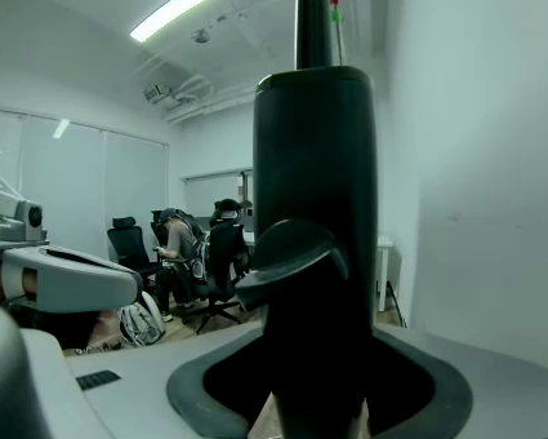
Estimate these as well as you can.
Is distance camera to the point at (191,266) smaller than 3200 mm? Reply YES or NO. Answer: YES.
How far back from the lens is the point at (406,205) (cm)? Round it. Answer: Approx. 150 cm.
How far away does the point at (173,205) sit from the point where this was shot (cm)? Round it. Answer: Approx. 372 cm.
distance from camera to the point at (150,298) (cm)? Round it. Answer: Approx. 167 cm.
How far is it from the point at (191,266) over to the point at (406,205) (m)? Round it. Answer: Approx. 2.06 m.
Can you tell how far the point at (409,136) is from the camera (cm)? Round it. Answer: Approx. 130 cm.
